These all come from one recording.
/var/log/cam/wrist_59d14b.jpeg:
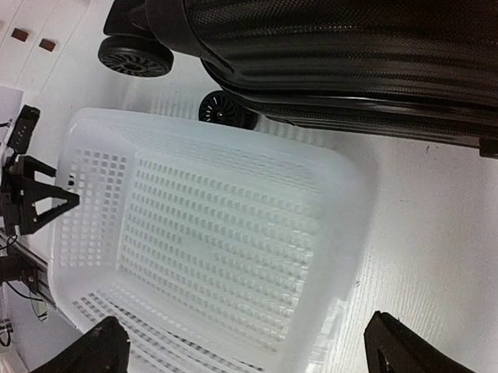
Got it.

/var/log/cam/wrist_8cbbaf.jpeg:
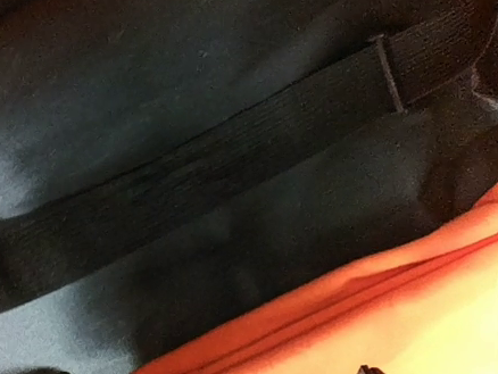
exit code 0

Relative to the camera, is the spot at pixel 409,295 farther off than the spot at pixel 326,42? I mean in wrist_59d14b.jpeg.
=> Yes
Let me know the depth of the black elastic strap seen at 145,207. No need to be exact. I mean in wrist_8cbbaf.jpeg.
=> 117 millimeters
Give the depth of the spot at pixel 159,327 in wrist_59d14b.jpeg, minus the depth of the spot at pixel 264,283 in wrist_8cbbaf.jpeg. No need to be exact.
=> 205 millimeters
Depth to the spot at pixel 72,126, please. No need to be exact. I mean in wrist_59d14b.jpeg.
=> 314 millimeters
